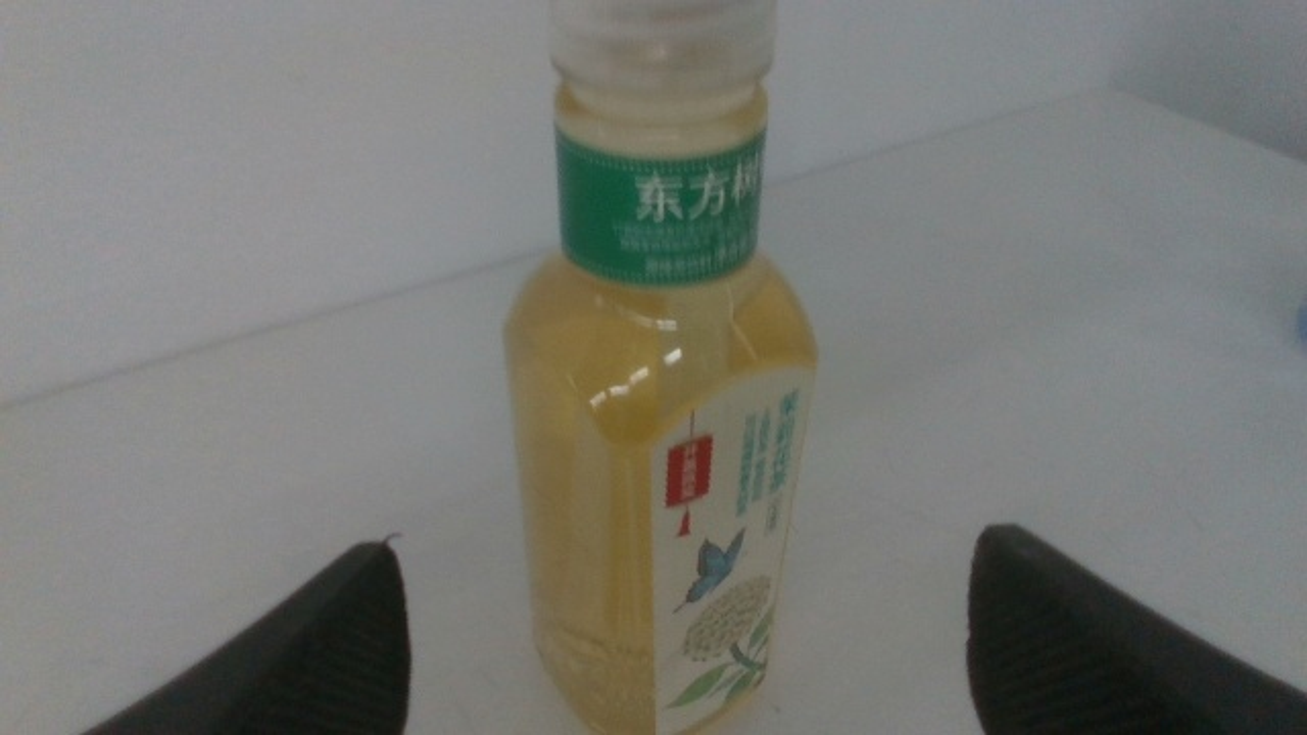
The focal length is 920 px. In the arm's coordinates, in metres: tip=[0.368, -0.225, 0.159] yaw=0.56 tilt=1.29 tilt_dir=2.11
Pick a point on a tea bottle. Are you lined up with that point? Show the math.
Tea bottle: pixel (664, 470)
Going straight down, the gripper lands: below the picture
Gap right in the picture: about -0.001 m
Gap up in the picture: about 0.061 m
Picture right, in the arm's axes = (cos(yaw), sin(yaw)) = (cos(0.56), sin(0.56)) = (0.847, 0.531)
Picture up, in the arm's axes = (-sin(yaw), cos(yaw)) = (-0.531, 0.847)
Move = gap right * picture right + gap up * picture up = -0.001 * (0.847, 0.531) + 0.061 * (-0.531, 0.847) = (-0.033, 0.051) m
Target = tip + move = (0.368, -0.225) + (-0.033, 0.051) = (0.335, -0.174) m
Distance to move = sqrt((-0.033)^2 + 0.051^2) = 0.061 m
Lined up (within 0.02 m)? 0.061 >= 0.02, so no
